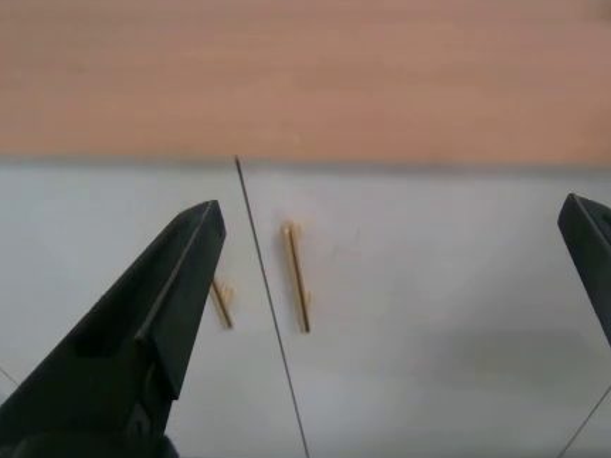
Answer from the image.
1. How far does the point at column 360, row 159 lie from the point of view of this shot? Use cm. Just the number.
33.1
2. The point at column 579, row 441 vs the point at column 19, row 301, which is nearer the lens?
point at column 19, row 301
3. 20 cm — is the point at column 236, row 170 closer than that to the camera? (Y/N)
N.
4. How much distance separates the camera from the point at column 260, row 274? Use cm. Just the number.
46.5
